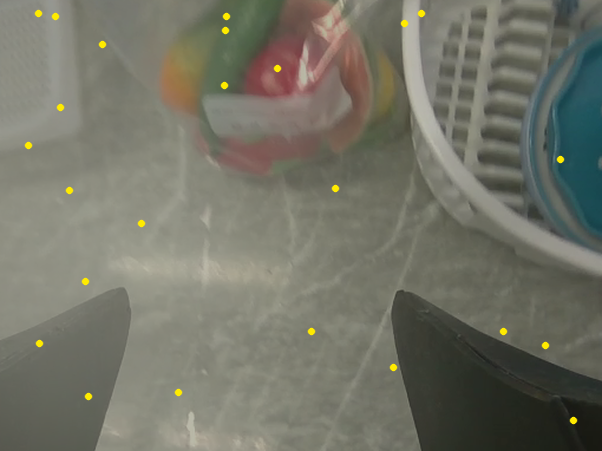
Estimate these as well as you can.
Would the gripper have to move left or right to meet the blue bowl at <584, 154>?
Right, as far as I can tell.
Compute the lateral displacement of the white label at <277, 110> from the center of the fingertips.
My estimate is 0.6 cm to the right.
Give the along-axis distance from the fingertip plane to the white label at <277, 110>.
I'd say 22.0 cm.
